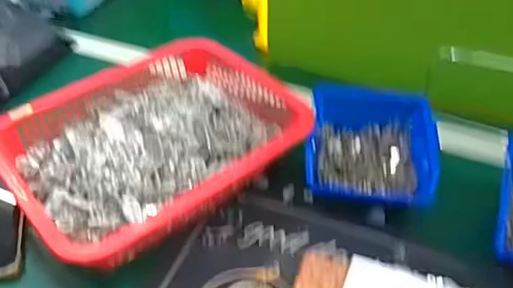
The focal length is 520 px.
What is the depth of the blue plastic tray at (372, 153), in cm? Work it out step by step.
Endpoints: (305, 145), (439, 145)
Actual size ≈ 14.1 cm
Size in the image = 439 − 305 = 134 px
Distance from the camera = focal length × actual size ÷ size in the image = 520 × 14.1 ÷ 134 = 54.7 cm
